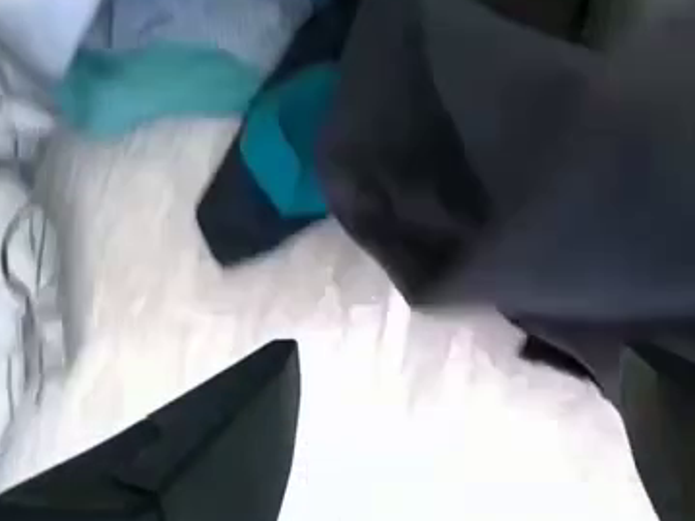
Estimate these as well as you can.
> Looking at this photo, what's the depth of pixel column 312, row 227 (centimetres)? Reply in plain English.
The camera sees pixel column 312, row 227 at a depth of 31.2 centimetres.
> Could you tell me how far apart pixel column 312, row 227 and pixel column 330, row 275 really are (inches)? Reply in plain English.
The straight-line distance between pixel column 312, row 227 and pixel column 330, row 275 is 1.0 inches.
